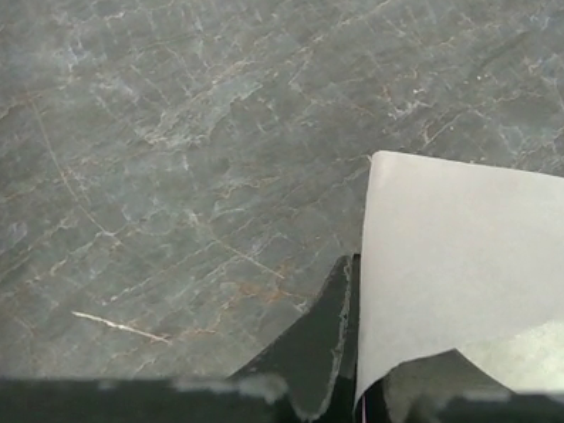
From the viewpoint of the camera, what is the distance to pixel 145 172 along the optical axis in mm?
465

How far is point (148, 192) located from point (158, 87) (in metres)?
0.082

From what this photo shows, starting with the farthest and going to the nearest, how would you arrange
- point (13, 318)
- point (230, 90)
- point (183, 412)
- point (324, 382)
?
1. point (230, 90)
2. point (13, 318)
3. point (324, 382)
4. point (183, 412)

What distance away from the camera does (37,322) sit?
436 millimetres

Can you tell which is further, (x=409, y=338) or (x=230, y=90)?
(x=230, y=90)

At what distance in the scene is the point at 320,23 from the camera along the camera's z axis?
50.6 centimetres

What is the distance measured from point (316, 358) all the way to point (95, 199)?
15.59 inches

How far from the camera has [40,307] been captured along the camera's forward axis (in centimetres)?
43.9

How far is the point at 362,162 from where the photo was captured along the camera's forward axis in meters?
0.483

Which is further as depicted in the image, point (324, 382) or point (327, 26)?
point (327, 26)

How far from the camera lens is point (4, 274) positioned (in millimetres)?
441

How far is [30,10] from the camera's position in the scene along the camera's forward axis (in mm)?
484

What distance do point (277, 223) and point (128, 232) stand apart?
0.105 metres

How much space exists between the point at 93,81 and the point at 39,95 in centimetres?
3.8

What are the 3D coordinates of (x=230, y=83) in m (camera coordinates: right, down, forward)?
(-0.038, -0.101, 0.486)

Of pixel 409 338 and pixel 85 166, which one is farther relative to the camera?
pixel 85 166

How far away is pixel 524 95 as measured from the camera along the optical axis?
51.0cm

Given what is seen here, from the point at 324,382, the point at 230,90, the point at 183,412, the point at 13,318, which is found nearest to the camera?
the point at 183,412

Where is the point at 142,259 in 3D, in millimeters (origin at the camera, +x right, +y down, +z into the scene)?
(-96, 33, 451)

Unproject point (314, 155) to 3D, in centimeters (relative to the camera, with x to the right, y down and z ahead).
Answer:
(2.7, -4.4, 48.0)

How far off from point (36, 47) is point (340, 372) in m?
0.462

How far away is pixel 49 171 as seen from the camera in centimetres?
45.9

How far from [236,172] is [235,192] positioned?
16 millimetres
